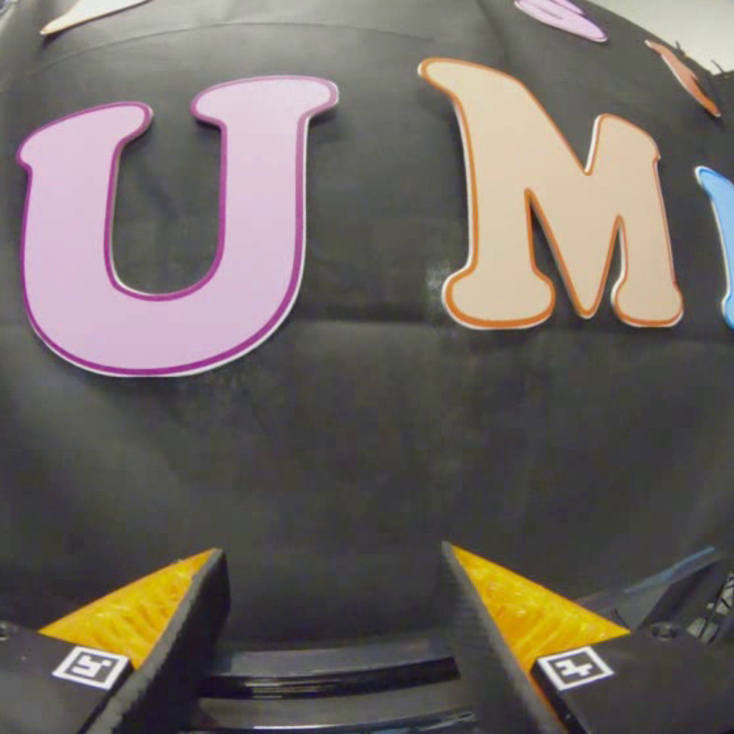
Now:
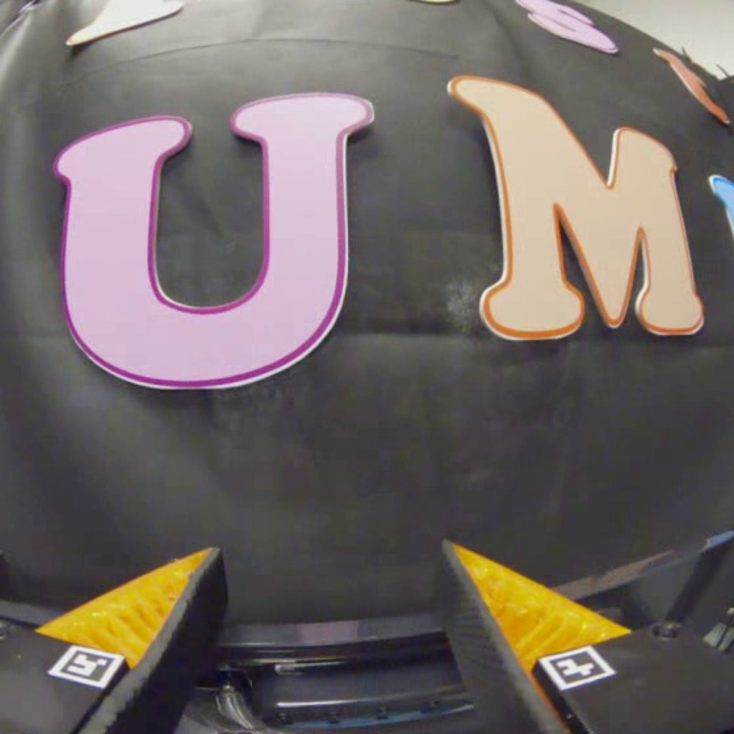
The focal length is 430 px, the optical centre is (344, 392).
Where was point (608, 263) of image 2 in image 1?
[582, 251]
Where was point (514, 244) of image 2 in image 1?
[480, 229]
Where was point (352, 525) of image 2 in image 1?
[312, 518]
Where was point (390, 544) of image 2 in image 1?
[352, 537]
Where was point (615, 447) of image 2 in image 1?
[587, 439]
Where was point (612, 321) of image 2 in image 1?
[585, 311]
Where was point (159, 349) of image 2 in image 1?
[116, 337]
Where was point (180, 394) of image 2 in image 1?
[137, 383]
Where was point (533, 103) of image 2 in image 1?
[509, 86]
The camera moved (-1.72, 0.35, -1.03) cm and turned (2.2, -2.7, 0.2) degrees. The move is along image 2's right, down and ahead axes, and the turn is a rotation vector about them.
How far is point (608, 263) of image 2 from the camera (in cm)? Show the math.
In image 1: (582, 251)
Lens distortion: too large to triangulate
Depth by eye ≈ 33.7 cm
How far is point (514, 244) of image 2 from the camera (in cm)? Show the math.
In image 1: (480, 229)
Lens distortion: too large to triangulate
Depth by eye ≈ 33.0 cm
